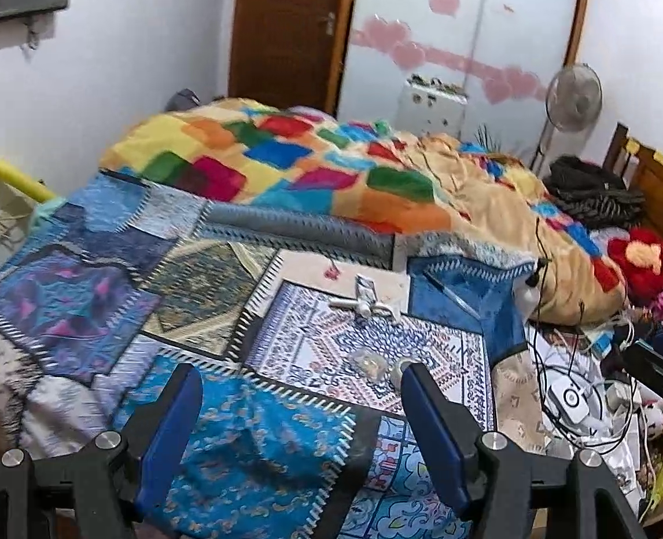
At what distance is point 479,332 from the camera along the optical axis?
0.505 metres

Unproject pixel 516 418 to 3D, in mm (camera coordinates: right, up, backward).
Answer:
(275, -212, -436)

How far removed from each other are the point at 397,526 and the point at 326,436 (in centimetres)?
14.0

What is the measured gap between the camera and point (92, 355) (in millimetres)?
353

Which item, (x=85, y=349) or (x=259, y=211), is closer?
(x=85, y=349)

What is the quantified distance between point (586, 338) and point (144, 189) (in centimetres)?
107.4

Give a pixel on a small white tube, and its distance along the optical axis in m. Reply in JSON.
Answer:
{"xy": [365, 285], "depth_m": 0.527}

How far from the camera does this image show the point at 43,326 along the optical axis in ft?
1.104

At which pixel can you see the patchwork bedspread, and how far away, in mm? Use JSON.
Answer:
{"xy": [82, 311], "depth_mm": 379}

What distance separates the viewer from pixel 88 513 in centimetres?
4.4

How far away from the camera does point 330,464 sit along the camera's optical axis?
0.328 meters

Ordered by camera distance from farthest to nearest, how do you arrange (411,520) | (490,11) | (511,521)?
(490,11)
(411,520)
(511,521)

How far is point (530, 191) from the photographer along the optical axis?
1.132 metres

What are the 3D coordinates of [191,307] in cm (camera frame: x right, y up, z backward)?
(-19.1, -5.1, -45.8)

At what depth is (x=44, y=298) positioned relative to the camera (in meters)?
0.374

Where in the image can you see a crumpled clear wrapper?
(368, 365)

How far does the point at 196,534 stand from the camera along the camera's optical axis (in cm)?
28.8

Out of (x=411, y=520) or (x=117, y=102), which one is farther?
(x=117, y=102)

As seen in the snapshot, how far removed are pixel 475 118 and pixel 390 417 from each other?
221.8 centimetres

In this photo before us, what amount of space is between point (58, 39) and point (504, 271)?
64.49 inches
